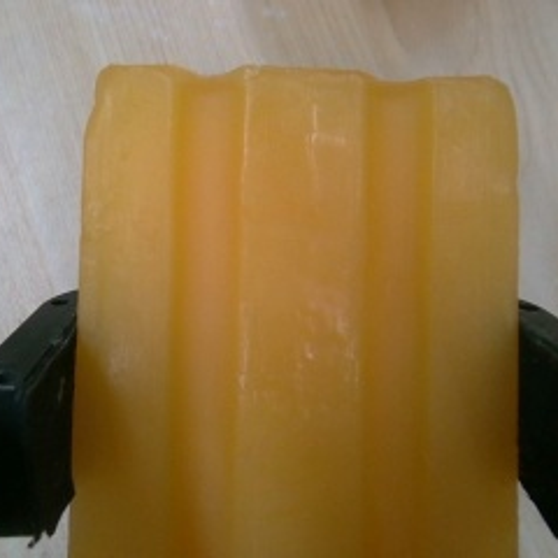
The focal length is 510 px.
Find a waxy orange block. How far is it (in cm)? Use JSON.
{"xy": [298, 312], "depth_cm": 7.2}
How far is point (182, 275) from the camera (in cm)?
7.5
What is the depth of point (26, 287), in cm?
14.7
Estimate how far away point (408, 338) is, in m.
0.074
